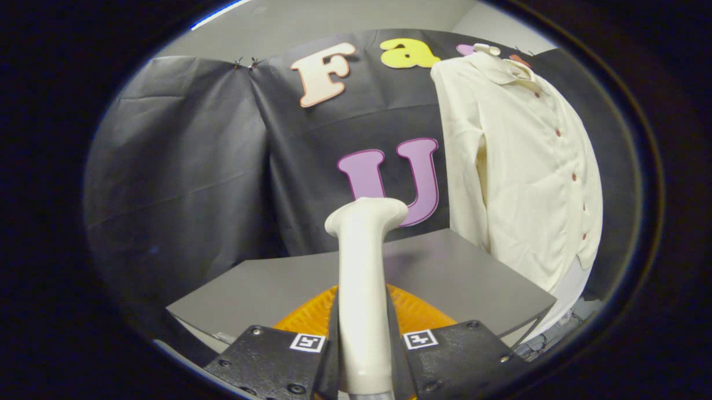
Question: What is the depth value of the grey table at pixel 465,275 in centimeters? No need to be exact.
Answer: about 17 cm

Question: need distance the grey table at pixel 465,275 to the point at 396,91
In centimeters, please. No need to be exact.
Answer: about 60 cm

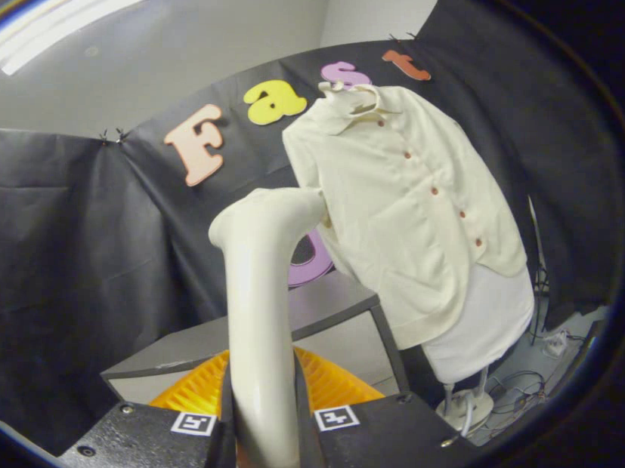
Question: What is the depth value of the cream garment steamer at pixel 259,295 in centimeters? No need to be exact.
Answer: about 12 cm

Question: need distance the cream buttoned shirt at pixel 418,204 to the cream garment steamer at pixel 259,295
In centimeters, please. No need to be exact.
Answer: about 41 cm

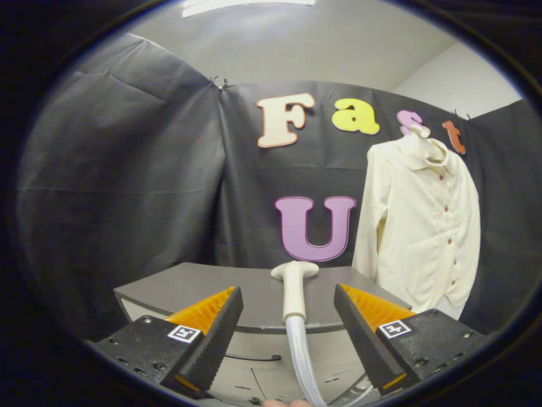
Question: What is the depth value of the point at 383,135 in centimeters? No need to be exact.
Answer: about 69 cm

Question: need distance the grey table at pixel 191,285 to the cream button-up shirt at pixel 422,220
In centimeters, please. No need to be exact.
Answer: about 55 cm

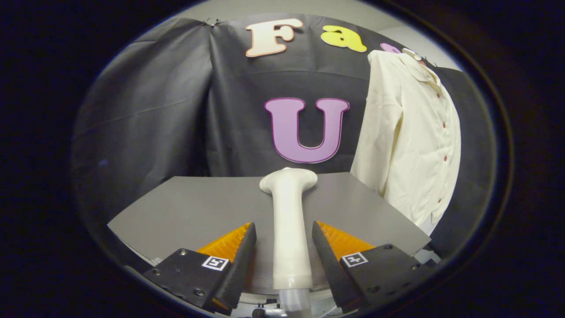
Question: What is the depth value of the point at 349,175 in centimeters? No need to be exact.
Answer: about 34 cm

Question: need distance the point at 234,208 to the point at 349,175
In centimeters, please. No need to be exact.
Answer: about 28 cm

